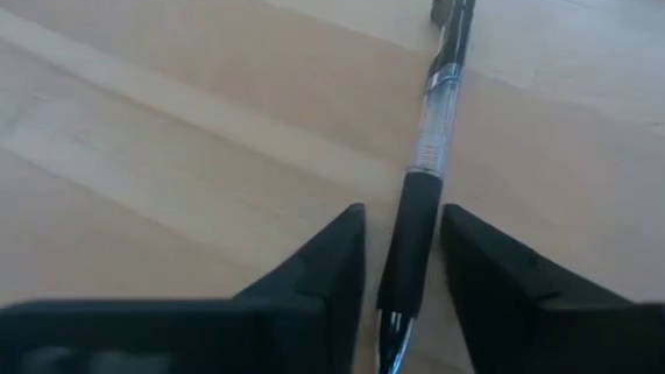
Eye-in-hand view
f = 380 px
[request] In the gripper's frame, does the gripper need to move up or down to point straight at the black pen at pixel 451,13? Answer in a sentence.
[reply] In gripper coordinates, pointing straight at the black pen at pixel 451,13 requires the gripper to move up.
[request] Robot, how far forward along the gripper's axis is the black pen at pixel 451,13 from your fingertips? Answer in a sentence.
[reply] Along the gripper's pointing direction, the black pen at pixel 451,13 lies ahead of the fingertips by 51 mm.
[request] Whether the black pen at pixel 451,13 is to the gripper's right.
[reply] yes
